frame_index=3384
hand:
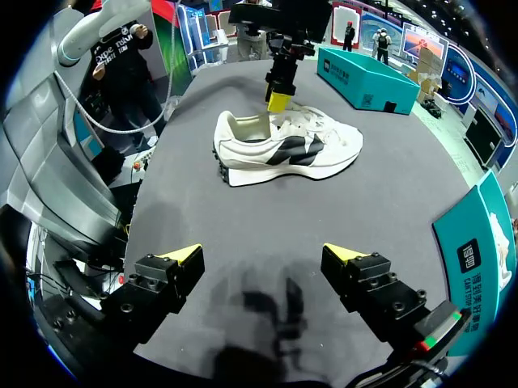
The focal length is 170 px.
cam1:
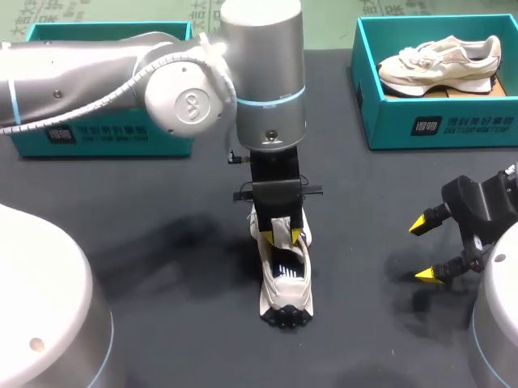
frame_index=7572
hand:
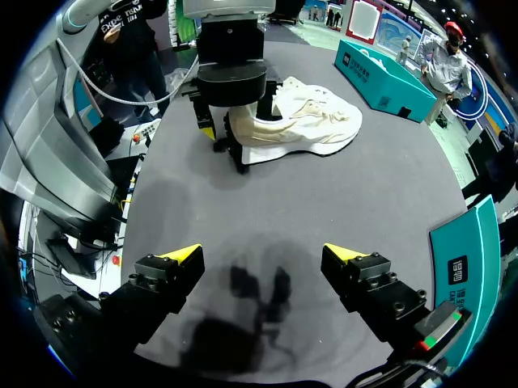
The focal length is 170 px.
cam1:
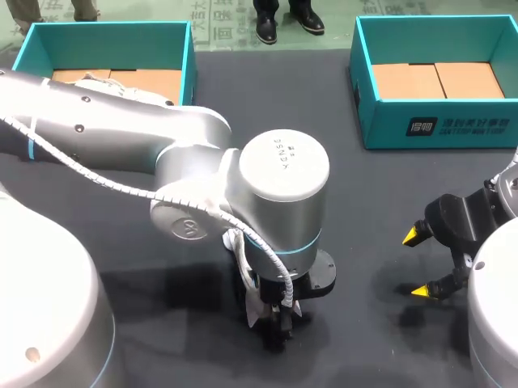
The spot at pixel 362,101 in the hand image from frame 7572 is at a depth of 43.9 cm.
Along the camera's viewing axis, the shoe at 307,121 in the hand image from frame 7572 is 25.1 cm out.
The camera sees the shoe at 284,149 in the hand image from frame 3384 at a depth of 25.4 cm.
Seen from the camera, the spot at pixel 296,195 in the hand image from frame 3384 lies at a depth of 28.6 cm.
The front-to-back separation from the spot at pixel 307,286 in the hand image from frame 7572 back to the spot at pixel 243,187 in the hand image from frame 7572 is 7.3 cm.
